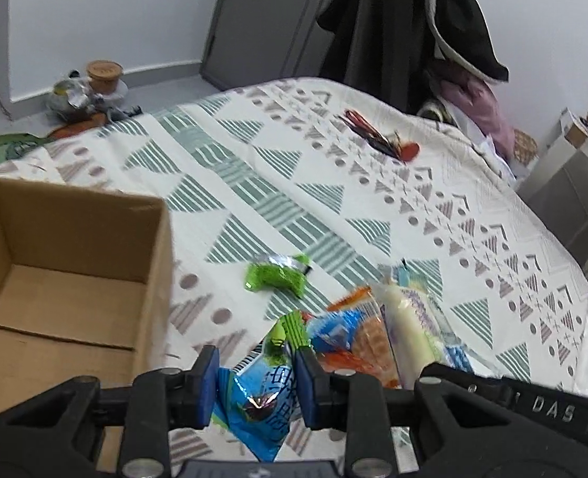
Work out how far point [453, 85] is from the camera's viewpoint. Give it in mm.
approximately 855 mm
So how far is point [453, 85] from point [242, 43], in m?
approximately 1.000 m
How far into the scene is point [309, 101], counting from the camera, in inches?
approximately 27.3 in
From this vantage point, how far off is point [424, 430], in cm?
approximately 8.0 cm
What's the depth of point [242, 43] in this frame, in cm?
approximately 151.2 cm
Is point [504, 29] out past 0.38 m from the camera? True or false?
true
